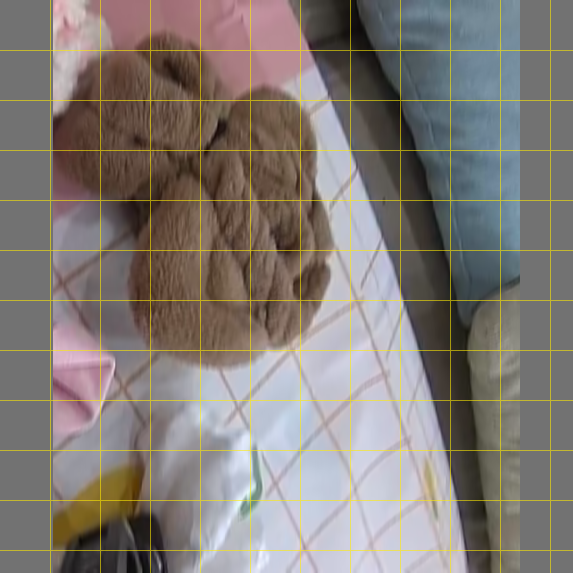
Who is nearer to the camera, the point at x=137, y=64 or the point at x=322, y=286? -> the point at x=137, y=64
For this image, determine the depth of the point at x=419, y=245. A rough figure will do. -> 474 millimetres
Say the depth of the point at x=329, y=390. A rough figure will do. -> 351 millimetres
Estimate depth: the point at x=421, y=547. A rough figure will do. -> 416 millimetres
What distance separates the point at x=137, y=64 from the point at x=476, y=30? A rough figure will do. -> 249 millimetres
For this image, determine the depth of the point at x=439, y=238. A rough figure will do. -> 475 millimetres
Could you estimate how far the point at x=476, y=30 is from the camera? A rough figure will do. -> 373 millimetres
